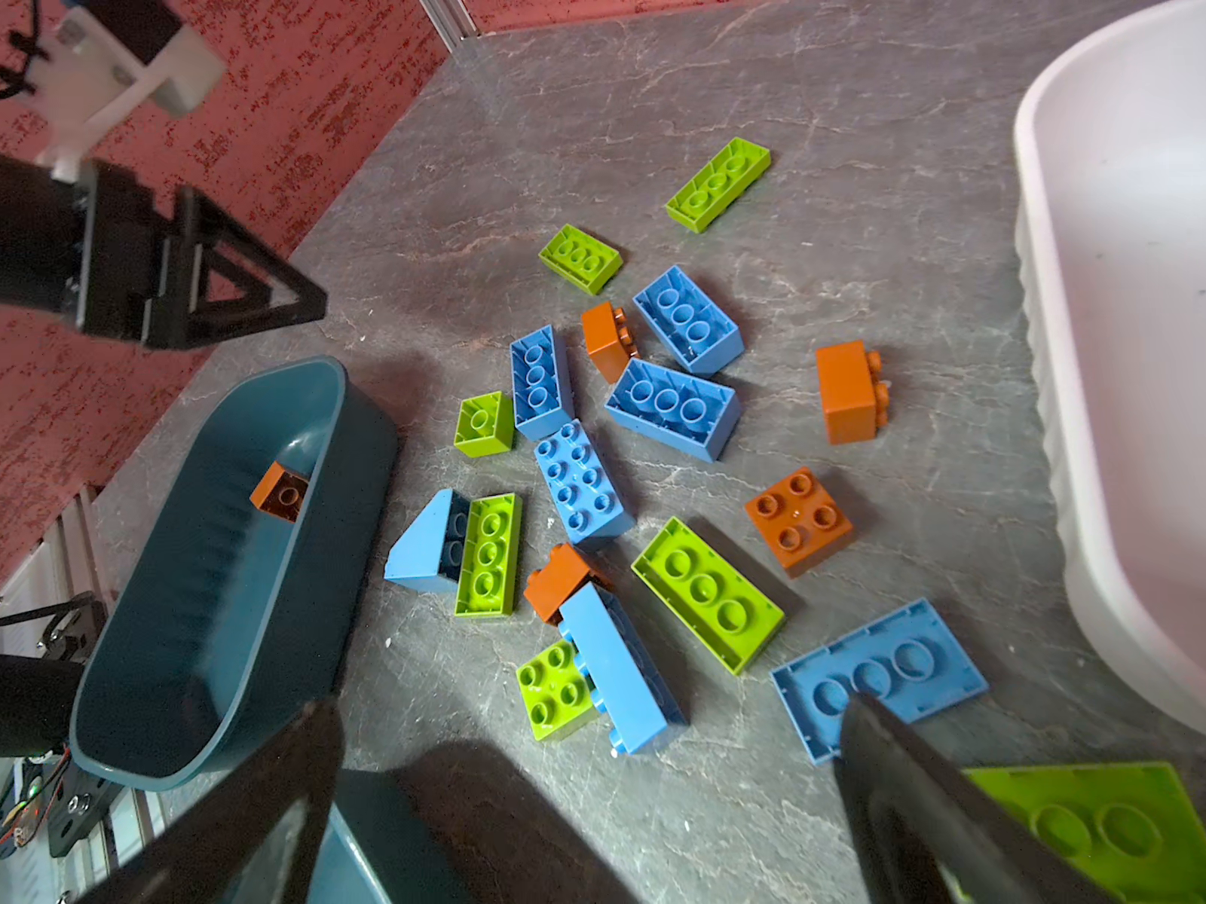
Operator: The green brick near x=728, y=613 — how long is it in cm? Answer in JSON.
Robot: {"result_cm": 6.5}
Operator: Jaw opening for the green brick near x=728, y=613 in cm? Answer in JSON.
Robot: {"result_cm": 3.2}
